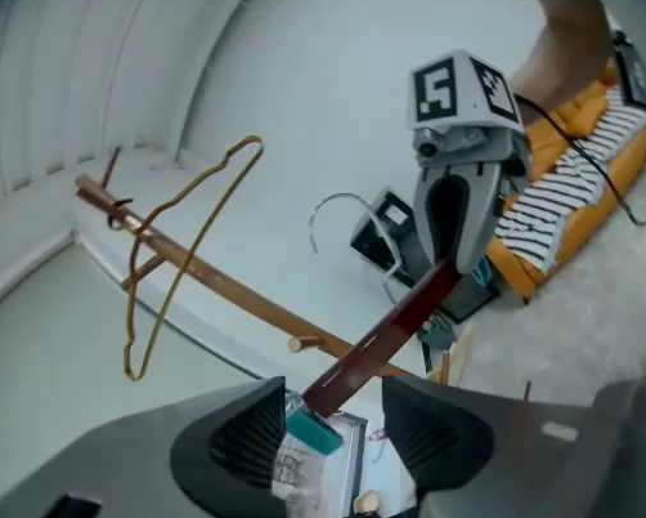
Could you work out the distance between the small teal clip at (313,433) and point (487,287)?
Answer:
1478 millimeters
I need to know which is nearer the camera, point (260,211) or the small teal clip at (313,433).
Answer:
the small teal clip at (313,433)
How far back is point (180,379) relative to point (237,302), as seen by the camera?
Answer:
386 millimeters
